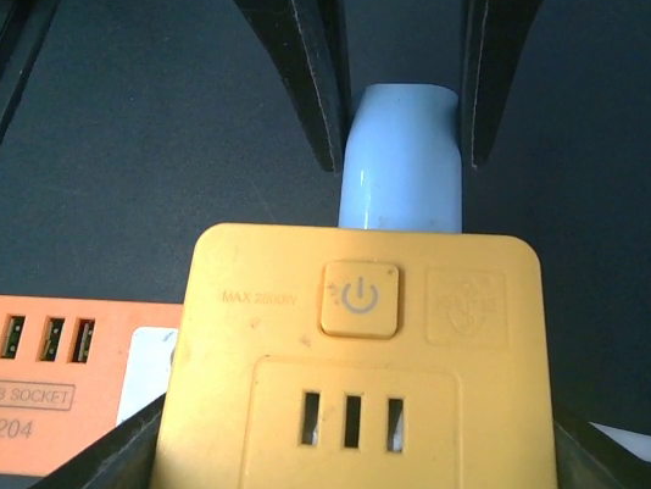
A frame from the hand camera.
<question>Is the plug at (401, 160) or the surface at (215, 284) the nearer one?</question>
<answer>It looks like the surface at (215, 284) is nearer.</answer>
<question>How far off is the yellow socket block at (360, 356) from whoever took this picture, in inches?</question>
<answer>2.9 in or so.</answer>
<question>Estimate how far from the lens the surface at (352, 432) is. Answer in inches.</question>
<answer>Looks like 2.8 in.</answer>
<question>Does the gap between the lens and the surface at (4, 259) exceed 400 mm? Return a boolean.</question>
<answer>false</answer>
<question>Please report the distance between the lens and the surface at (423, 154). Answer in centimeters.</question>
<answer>I'd say 10.2 cm.</answer>
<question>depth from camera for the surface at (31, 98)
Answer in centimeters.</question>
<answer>21.2 cm, roughly.</answer>
